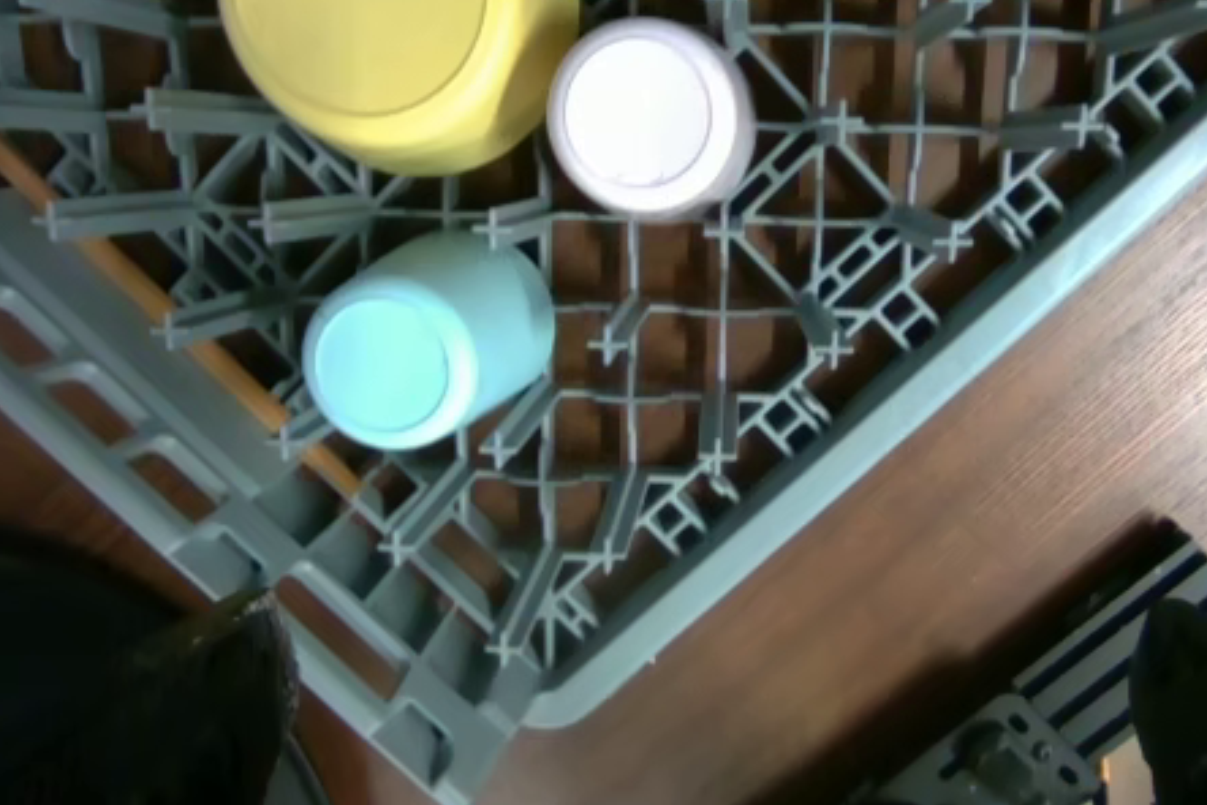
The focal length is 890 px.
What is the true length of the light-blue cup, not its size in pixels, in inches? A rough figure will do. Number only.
4
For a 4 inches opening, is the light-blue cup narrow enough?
Yes
